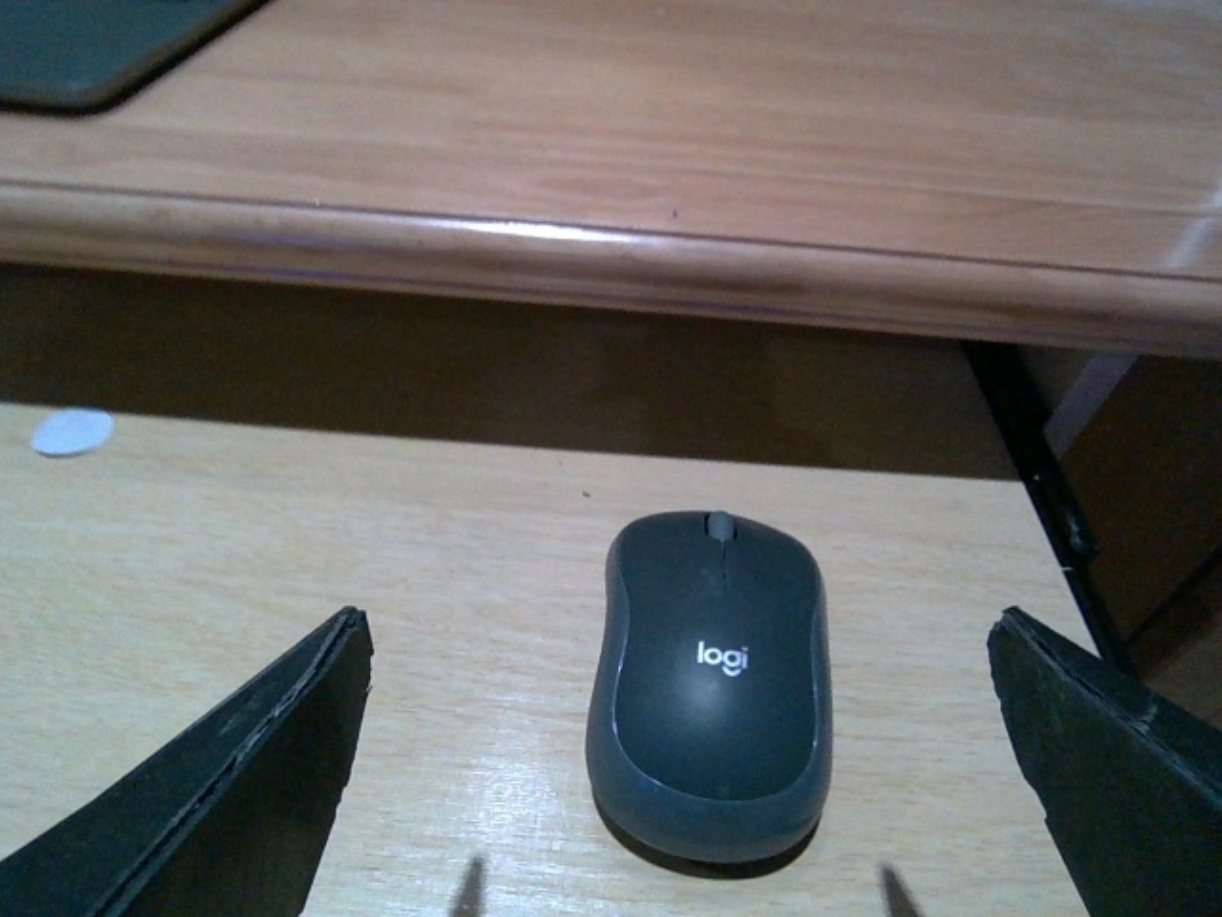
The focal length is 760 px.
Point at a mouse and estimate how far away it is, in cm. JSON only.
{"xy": [711, 690], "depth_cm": 16.6}
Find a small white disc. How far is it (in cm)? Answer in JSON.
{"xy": [73, 436], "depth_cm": 24.9}
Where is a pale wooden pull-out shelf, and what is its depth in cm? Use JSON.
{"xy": [285, 554], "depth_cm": 22.5}
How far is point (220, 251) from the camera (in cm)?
21.5
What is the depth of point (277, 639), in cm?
20.4
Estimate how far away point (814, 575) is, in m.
0.20
